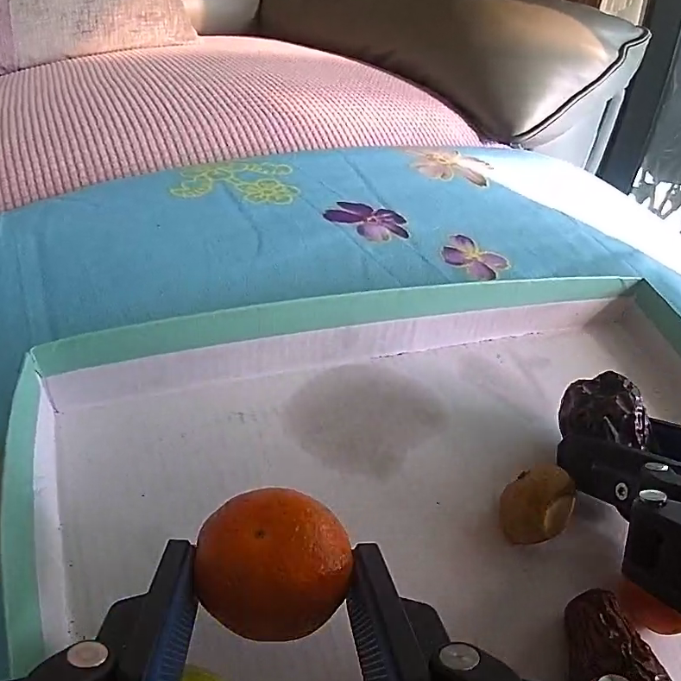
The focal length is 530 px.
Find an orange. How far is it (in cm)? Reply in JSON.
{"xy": [274, 557], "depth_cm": 10.7}
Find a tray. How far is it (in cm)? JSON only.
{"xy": [394, 405], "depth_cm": 19.1}
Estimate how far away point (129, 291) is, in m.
0.23
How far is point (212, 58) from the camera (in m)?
0.49
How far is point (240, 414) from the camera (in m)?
0.18
